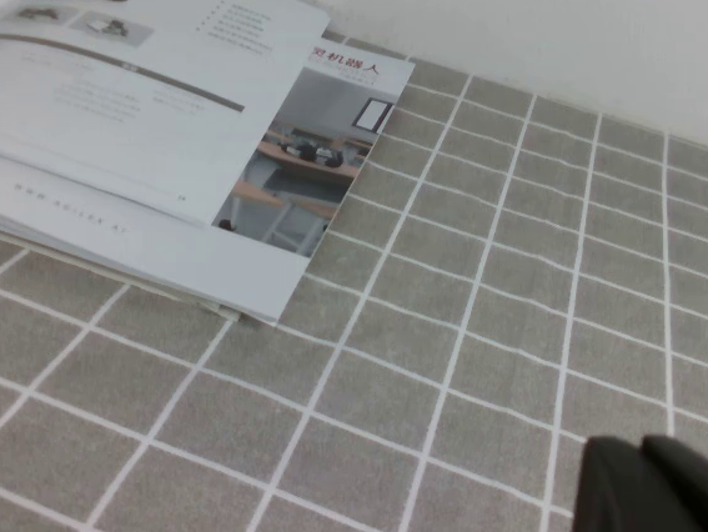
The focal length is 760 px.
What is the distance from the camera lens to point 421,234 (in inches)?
16.21

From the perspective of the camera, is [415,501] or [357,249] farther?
[357,249]

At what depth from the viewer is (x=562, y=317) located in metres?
0.382

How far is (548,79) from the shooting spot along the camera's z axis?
55.7 cm

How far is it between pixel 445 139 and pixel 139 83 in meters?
0.192

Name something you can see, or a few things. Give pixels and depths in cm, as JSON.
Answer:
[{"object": "book", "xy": [100, 111], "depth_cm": 39.9}]

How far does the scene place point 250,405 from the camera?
0.983 feet

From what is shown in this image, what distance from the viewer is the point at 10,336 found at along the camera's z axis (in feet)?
0.984

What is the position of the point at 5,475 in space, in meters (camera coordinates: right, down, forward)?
(-0.119, 0.071, 0.255)

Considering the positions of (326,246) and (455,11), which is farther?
(455,11)

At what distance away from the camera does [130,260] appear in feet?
1.085

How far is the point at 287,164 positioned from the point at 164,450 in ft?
0.623

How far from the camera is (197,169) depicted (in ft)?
1.271

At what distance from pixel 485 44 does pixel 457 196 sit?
0.532ft

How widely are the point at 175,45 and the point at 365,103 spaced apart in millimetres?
122

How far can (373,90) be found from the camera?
504 millimetres

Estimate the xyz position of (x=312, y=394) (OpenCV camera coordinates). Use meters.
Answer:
(-0.017, 0.053, 0.310)

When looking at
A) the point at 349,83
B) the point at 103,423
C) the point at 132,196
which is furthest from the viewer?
the point at 349,83
